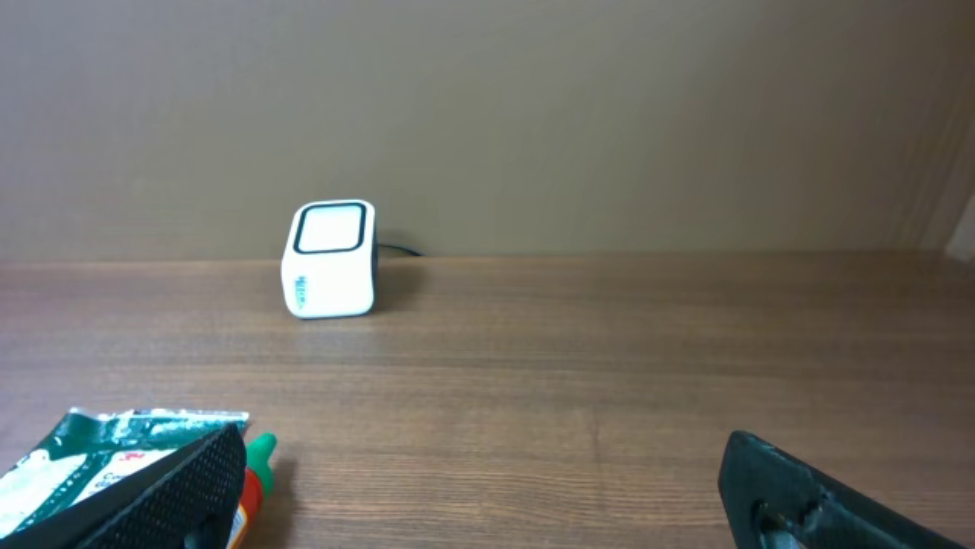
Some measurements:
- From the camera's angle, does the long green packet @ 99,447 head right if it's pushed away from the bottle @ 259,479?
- No
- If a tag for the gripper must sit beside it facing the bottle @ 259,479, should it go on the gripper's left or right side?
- Left
